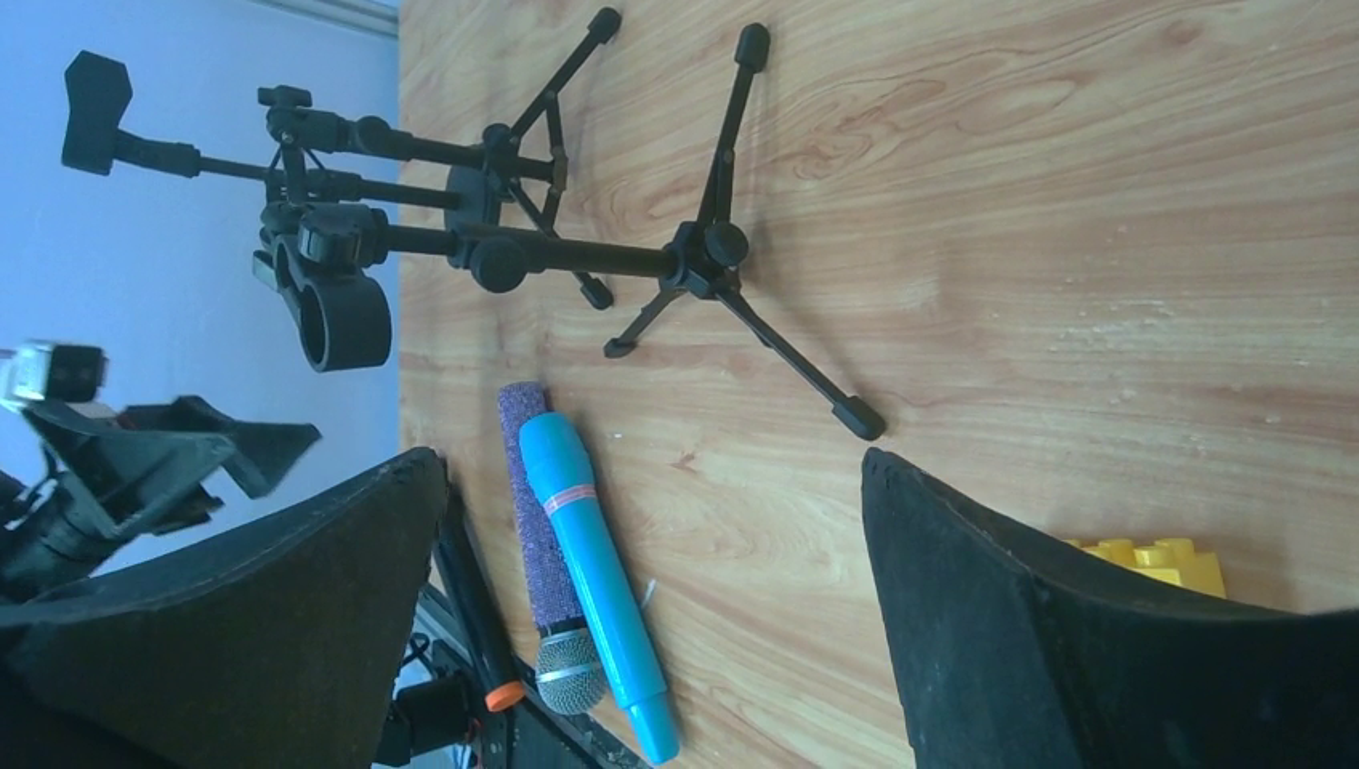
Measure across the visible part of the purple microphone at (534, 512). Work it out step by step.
Actual size ≈ 23.9 cm
Edges: (507, 386), (578, 712)
Size in pixels = sqrt((578 - 507)^2 + (712 - 386)^2) = 334 px
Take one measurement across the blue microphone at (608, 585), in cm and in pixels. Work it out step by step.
Actual size ≈ 3.3 cm
Edges: (579, 596), (628, 579)
Size in pixels = sqrt((628 - 579)^2 + (596 - 579)^2) = 52 px
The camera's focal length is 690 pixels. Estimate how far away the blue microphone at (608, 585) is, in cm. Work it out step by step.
Depth = focal length * actual size / size in pixels = 690 * 3.3 / 52 = 43.8 cm
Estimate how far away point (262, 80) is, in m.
0.811
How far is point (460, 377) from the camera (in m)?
0.705
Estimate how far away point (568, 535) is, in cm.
45.6
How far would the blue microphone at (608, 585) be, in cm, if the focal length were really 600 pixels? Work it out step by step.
Depth = focal length * actual size / size in pixels = 600 * 3.3 / 52 = 38.1 cm
